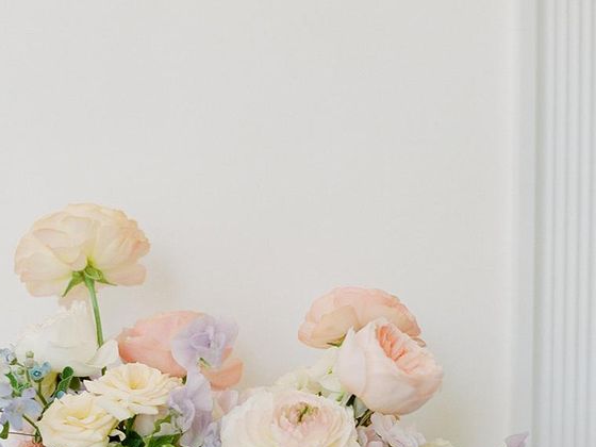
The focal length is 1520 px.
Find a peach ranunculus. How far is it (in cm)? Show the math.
Pixel: (81, 249)
Endpoints: (14, 260), (146, 238)
Span in the image = √((146 − 14)² + (260 − 238)²) = 134 px
Actual span ≈ 9.5 cm
Depth = focal length × actual span ÷ span in the image = 1520 × 9.5 ÷ 134 = 107.8 cm
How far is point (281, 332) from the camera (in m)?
1.187
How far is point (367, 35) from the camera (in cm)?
116.8
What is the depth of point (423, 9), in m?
1.166
